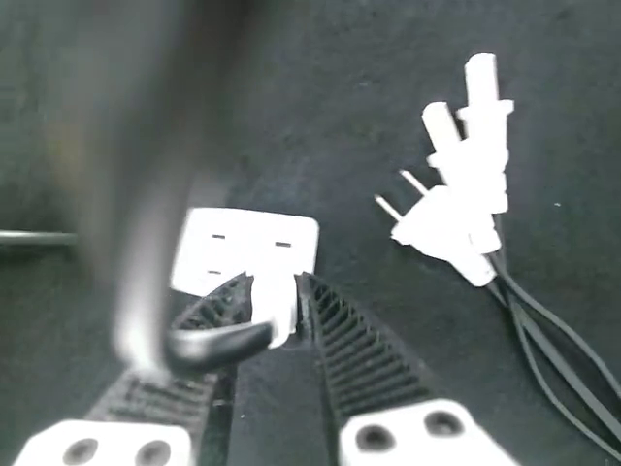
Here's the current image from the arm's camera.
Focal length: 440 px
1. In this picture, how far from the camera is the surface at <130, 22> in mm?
157
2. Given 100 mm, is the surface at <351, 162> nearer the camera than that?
no
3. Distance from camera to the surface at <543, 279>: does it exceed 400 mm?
no
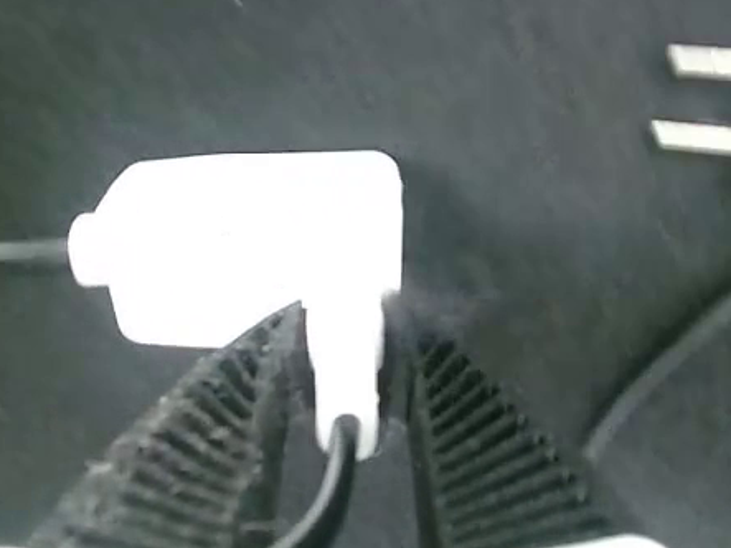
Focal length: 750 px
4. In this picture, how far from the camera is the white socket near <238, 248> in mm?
121
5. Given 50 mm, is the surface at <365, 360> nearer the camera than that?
no
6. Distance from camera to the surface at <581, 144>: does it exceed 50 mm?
yes
